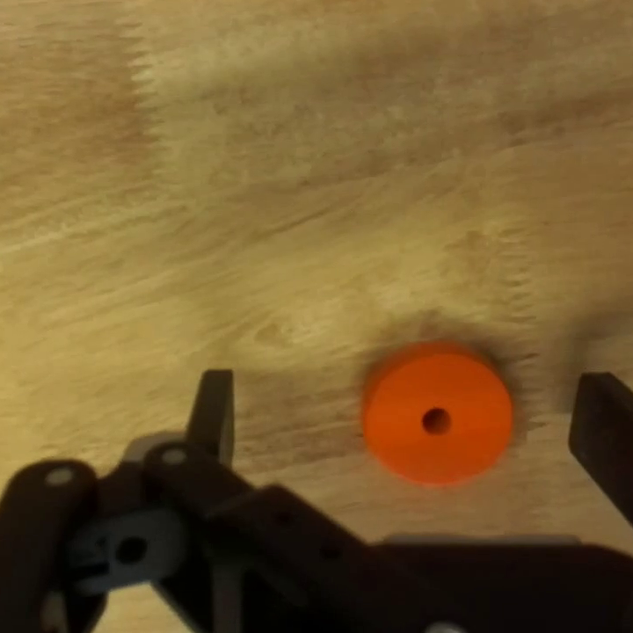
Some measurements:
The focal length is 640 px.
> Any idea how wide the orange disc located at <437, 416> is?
1.5 inches
